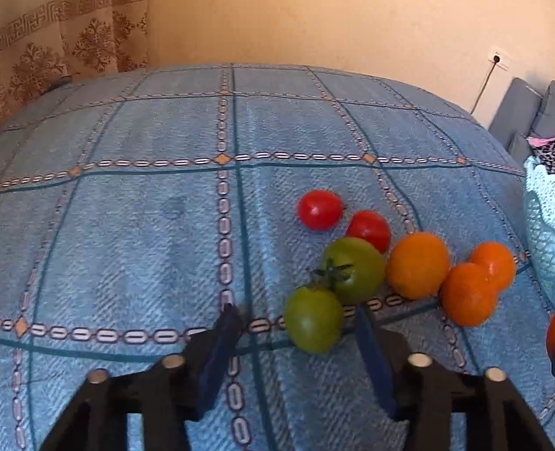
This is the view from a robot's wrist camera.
depth reading for the tabletop at <125, 213> (meters) ... 0.157
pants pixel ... Pants not found.
camera depth of the spot at pixel <106, 86> (meters) ... 0.288
